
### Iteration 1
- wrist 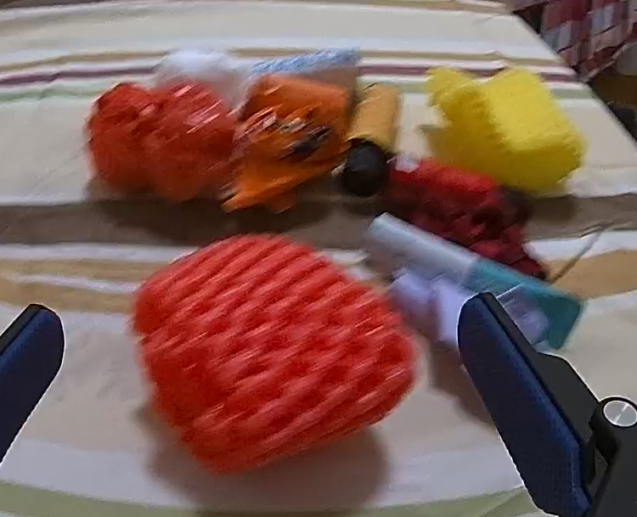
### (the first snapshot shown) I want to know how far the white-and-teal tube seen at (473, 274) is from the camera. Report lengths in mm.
About 194 mm


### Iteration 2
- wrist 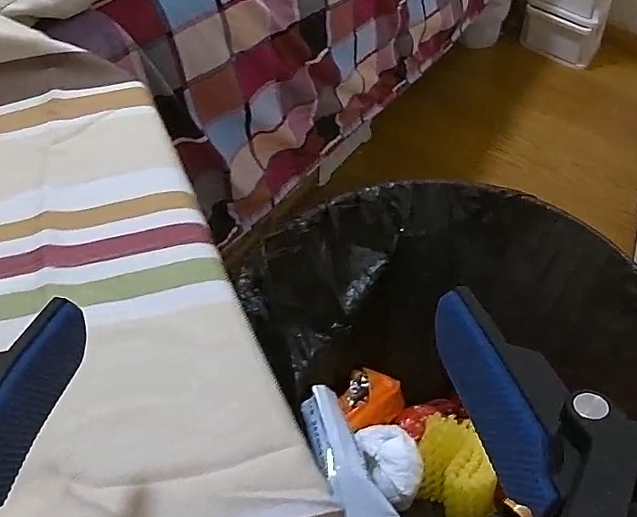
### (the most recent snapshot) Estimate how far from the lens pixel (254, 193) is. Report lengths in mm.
About 663 mm

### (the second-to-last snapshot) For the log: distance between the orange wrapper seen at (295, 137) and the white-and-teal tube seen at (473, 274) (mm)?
About 91 mm

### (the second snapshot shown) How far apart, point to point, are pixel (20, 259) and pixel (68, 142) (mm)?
About 76 mm

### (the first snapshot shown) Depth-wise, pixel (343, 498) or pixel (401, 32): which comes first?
Pixel (343, 498)

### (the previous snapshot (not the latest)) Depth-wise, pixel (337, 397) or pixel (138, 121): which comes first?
Pixel (337, 397)

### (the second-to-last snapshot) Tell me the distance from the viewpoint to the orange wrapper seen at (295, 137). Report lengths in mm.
About 212 mm

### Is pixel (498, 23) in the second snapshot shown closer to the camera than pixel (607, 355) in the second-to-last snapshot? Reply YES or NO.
NO

